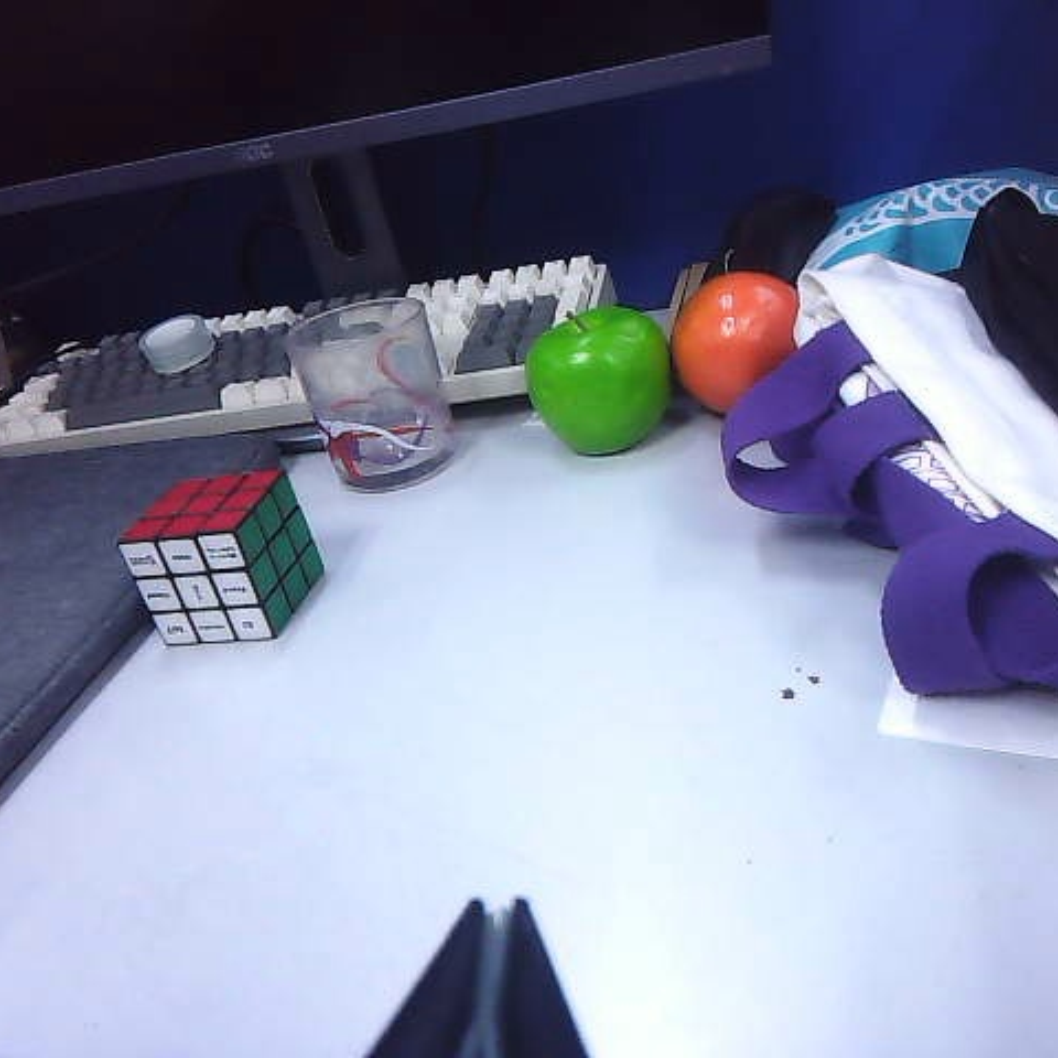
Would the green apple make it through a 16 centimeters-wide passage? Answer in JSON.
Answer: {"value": true}
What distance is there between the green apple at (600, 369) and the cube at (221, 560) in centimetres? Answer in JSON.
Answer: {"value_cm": 21}
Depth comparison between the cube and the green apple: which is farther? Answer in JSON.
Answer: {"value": "green apple"}
